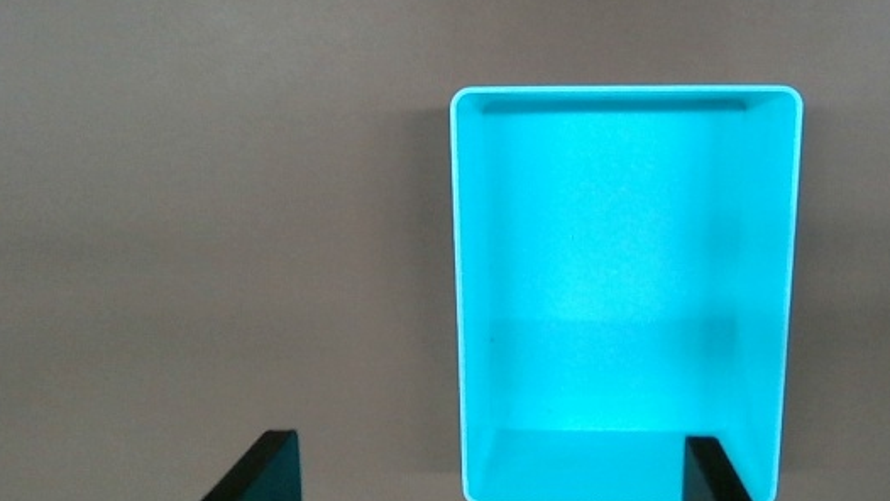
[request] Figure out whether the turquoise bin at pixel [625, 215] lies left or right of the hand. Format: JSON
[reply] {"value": "right"}
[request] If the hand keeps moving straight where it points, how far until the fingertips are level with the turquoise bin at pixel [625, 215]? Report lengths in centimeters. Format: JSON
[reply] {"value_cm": 39.7}
